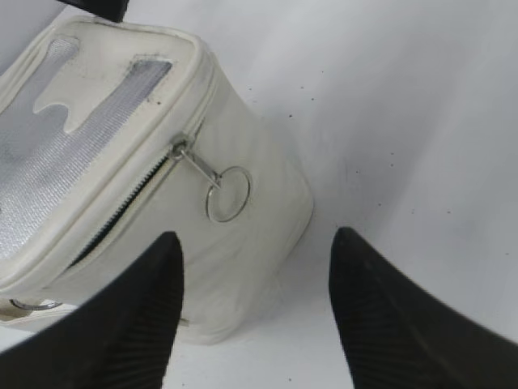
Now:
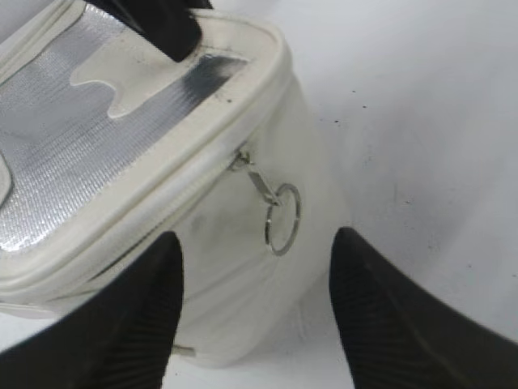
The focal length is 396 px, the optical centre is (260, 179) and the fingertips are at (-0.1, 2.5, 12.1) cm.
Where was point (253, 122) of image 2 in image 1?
[181, 117]
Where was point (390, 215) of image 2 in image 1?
[343, 185]
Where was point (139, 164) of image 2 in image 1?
[96, 167]
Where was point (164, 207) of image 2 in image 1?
[117, 198]
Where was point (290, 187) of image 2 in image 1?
[239, 169]
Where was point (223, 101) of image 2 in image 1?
[154, 104]
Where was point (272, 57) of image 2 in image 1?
[190, 60]
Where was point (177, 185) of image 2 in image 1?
[126, 178]
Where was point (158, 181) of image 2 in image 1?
[110, 178]
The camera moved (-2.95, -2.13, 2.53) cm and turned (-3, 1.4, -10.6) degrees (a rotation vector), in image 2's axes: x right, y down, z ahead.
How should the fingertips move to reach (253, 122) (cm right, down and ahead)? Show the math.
Same point in image 1: (181, 117)
Lens distortion: small
Without the rotation = (181, 117) rotated by (3, -1.4, 10.6) degrees = (185, 81)
Shift in x = 185 - 253 = -68 px
Pixels from centre = 185 - 260 = -75 px
Depth = (focal length * move right - pixels from centre * move ahead) / shift = (396 * (-2.95) - (-75) * 2.53) / (-68) = (-1168.2 - (-189.75)) / (-68) = -978.45 / (-68) = 14.4 cm
Right of the camera = (x - centre x) * depth / focal length = (253 - 260) * 14.4 / 396 = -0.3 cm
Down from the camera = (y - centre y) * depth / focal length = (122 - 179) * 14.4 / 396 = -2.1 cm
From the fingertips = (right, down, depth) - fingertips = (-0.3, -2.1, 14.4) - (-0.1, 2.5, 12.1) = (-0.2, -4.6, 2.3) cm
Between the fingers? no
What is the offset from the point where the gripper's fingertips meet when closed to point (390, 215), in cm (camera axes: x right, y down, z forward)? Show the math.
Same point in image 1: (343, 185)
Lens distortion: small
Without the rotation = (343, 185) rotated by (3, -1.4, 10.6) degrees = (332, 179)
Shift in x = 332 - 390 = -58 px
Pixels from centre = 332 - 260 = 72 px
Depth = (focal length * move right - pixels from centre * move ahead) / shift = (396 * (-2.95) - 72 * 2.53) / (-58) = (-1168.2 - 182.16) / (-58) = -1350.36 / (-58) = 23.3 cm
Right of the camera = (x - centre x) * depth / focal length = (390 - 260) * 23.3 / 396 = 7.6 cm
Down from the camera = (y - centre y) * depth / focal length = (215 - 179) * 23.3 / 396 = 2.1 cm
From the fingertips = (right, down, depth) - fingertips = (7.6, 2.1, 23.3) - (-0.1, 2.5, 12.1) = (7.7, -0.4, 11.2) cm
Between the fingers? no
